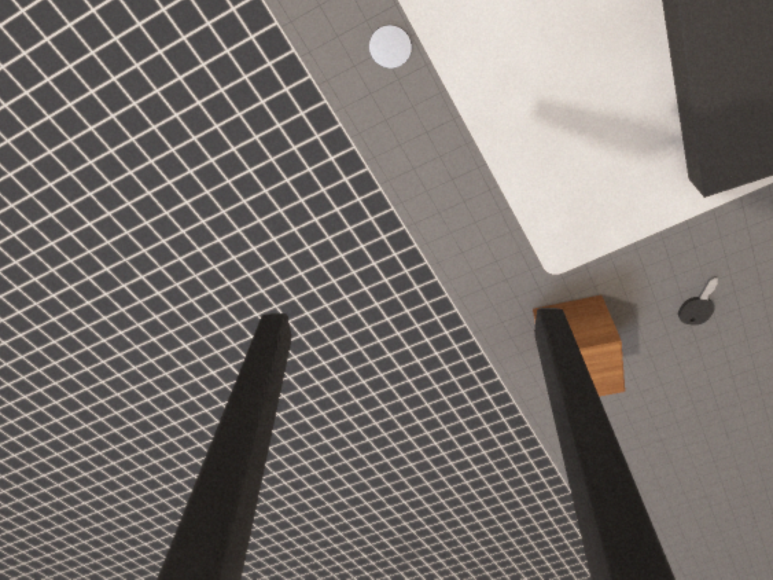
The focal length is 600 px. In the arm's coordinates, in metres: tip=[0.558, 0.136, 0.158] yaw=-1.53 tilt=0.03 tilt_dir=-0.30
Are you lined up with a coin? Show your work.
Coin: at (390, 46)
Spot straight below the gripper: (407, 65)
Offset right in the picture ≈ -0.009 m
Offset up in the picture ≈ 0.011 m
Picture right, in the arm's axes = (cos(yaw), sin(yaw)) = (cos(-1.53), sin(-1.53)) = (0.041, -0.999)
Picture up, in the arm's axes = (-sin(yaw), cos(yaw)) = (0.999, 0.041)
Move = offset right * picture right + offset up * picture up = -0.009 * (0.041, -0.999) + 0.011 * (0.999, 0.041) = (0.011, 0.009) m
New position = tip + move = (0.558, 0.136) + (0.011, 0.009) = (0.569, 0.145) m
Length of the move = sqrt(0.011^2 + 0.009^2) = 0.014 m
Lined up (within 0.02 m)? 0.014 < 0.02, so yes
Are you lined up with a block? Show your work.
Block: at (596, 341)
Spot straight below the gripper: (407, 65)
Offset right in the picture ≈ 0.123 m
Offset up in the picture ≈ -0.174 m
Picture right, in the arm's axes = (cos(yaw), sin(yaw)) = (cos(-1.53), sin(-1.53)) = (0.041, -0.999)
Picture up, in the arm's axes = (-sin(yaw), cos(yaw)) = (0.999, 0.041)
Move = offset right * picture right + offset up * picture up = 0.123 * (0.041, -0.999) + (-0.174) * (0.999, 0.041) = (-0.169, -0.130) m
New position = tip + move = (0.558, 0.136) + (-0.169, -0.130) = (0.389, 0.006) m
Length of the move = sqrt((-0.169)^2 + (-0.130)^2) = 0.213 m
Lined up (within 0.02 m)? 0.213 >= 0.02, so no
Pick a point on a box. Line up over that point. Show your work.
Box: at (764, 43)
Spot straight below the gripper: (407, 65)
Offset right in the picture ≈ 0.187 m
Offset up in the picture ≈ 0.016 m
Picture right, in the arm's axes = (cos(yaw), sin(yaw)) = (cos(-1.53), sin(-1.53)) = (0.041, -0.999)
Picture up, in the arm's axes = (-sin(yaw), cos(yaw)) = (0.999, 0.041)
Move = offset right * picture right + offset up * picture up = 0.187 * (0.041, -0.999) + 0.016 * (0.999, 0.041) = (0.024, -0.186) m
New position = tip + move = (0.558, 0.136) + (0.024, -0.186) = (0.582, -0.050) m
Length of the move = sqrt(0.024^2 + (-0.186)^2) = 0.188 m
Lined up already (within 0.02 m)? 0.188 >= 0.02, so no
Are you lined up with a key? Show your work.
Key: at (699, 305)
Spot straight below the gripper: (407, 65)
Offset right in the picture ≈ 0.213 m
Offset up in the picture ≈ -0.182 m
Picture right, in the arm's axes = (cos(yaw), sin(yaw)) = (cos(-1.53), sin(-1.53)) = (0.041, -0.999)
Picture up, in the arm's axes = (-sin(yaw), cos(yaw)) = (0.999, 0.041)
Move = offset right * picture right + offset up * picture up = 0.213 * (0.041, -0.999) + (-0.182) * (0.999, 0.041) = (-0.173, -0.220) m
New position = tip + move = (0.558, 0.136) + (-0.173, -0.220) = (0.385, -0.084) m
Length of the move = sqrt((-0.173)^2 + (-0.220)^2) = 0.280 m
Lined up (within 0.02 m)? 0.280 >= 0.02, so no
